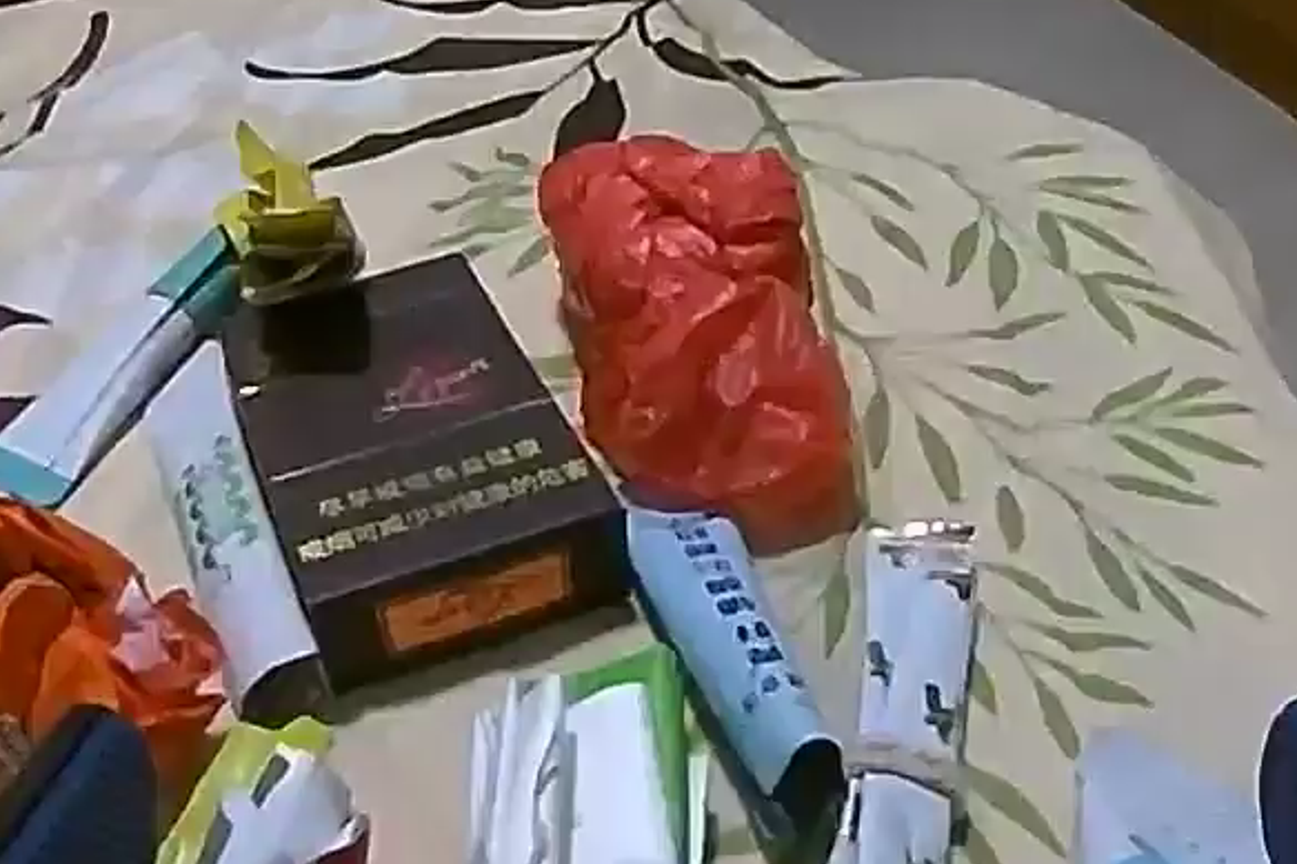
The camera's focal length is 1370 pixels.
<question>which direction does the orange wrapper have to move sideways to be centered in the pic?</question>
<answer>right</answer>
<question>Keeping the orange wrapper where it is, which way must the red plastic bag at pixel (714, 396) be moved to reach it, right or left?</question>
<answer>left</answer>
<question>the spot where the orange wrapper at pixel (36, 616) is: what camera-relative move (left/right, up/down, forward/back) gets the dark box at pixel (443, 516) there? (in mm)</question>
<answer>59 left, 13 down, 33 back</answer>
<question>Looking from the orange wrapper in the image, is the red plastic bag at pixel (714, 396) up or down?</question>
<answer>up</answer>
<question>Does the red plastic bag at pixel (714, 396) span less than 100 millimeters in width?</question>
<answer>Yes.</answer>
